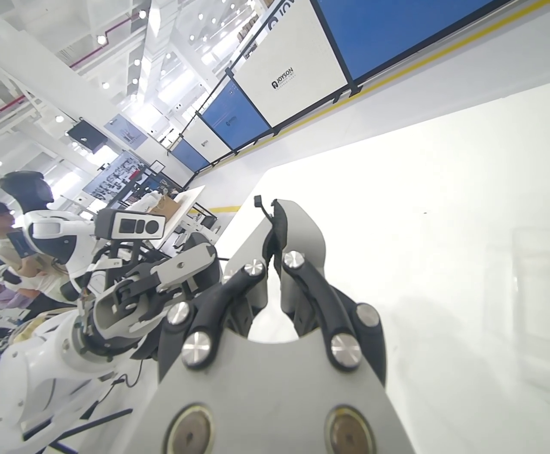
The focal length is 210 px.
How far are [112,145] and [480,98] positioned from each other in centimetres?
601.6

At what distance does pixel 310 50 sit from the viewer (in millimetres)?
2014

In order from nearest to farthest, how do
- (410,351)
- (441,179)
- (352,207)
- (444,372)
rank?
(444,372)
(410,351)
(441,179)
(352,207)

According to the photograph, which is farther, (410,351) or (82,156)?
(82,156)

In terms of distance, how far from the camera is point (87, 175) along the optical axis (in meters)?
4.367

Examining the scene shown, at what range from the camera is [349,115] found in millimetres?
1966

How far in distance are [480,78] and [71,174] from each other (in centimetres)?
668.0

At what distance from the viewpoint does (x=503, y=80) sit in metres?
1.096

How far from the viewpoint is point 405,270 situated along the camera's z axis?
247mm

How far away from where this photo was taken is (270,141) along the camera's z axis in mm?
3016

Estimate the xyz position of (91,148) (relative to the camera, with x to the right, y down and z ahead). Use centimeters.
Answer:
(-414.2, -149.4, 418.9)

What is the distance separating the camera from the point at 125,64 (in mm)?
4291

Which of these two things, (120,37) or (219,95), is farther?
(120,37)

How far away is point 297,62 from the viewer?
2.155 m

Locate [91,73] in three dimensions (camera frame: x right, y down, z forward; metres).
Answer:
(-3.978, -3.012, 4.010)

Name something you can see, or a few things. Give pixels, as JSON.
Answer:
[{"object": "zip tie", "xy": [259, 200]}]

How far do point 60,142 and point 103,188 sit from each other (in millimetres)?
1320

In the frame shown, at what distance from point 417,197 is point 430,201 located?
0.019 m
